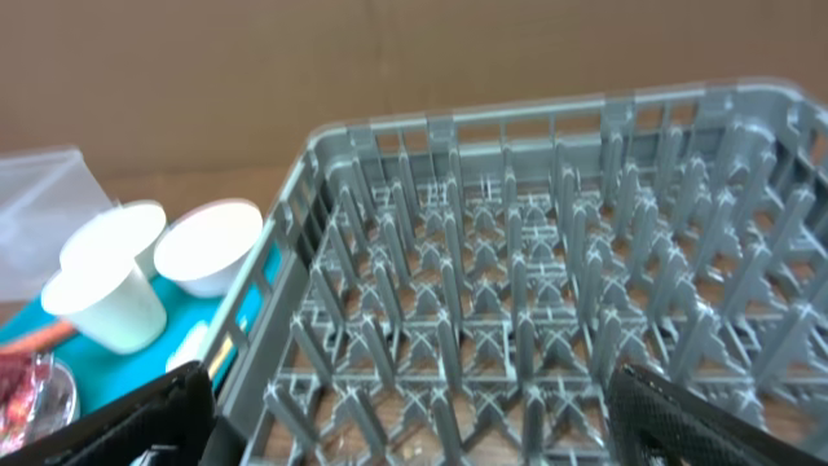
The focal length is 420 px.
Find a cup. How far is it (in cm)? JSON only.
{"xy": [98, 295], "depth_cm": 36.6}
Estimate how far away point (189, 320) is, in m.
0.439
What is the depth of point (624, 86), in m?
0.521
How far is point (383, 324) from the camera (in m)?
0.381
